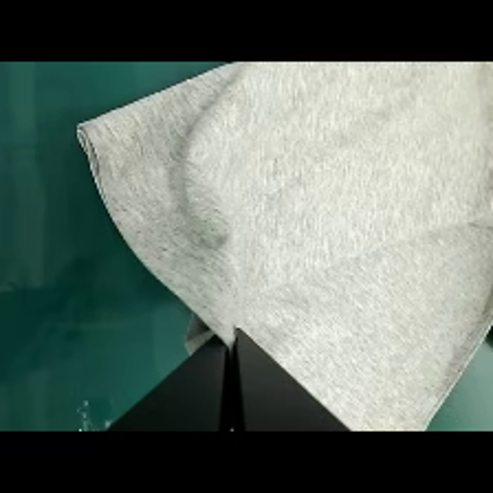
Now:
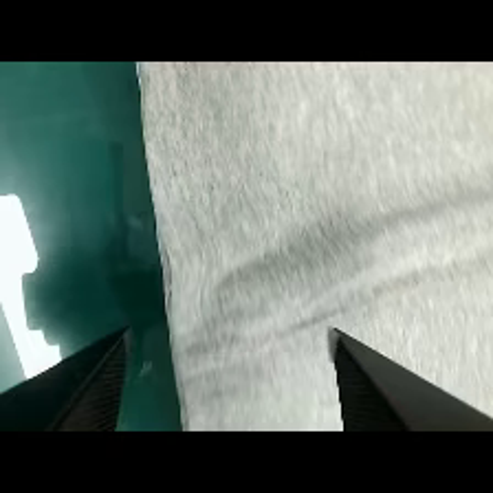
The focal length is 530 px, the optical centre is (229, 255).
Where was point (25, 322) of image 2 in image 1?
out of view
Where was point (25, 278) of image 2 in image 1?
out of view
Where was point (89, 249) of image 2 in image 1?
out of view
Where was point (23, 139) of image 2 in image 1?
out of view
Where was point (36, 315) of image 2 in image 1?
out of view
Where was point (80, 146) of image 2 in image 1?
out of view
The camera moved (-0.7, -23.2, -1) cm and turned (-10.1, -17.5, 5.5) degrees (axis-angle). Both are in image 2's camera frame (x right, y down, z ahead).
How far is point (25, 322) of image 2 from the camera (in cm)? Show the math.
Same point in image 1: out of view, so can't triangulate
Depth by eye ≈ 20.2 cm
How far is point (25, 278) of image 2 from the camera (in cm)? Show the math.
Same point in image 1: out of view, so can't triangulate
Depth by eye ≈ 19.9 cm
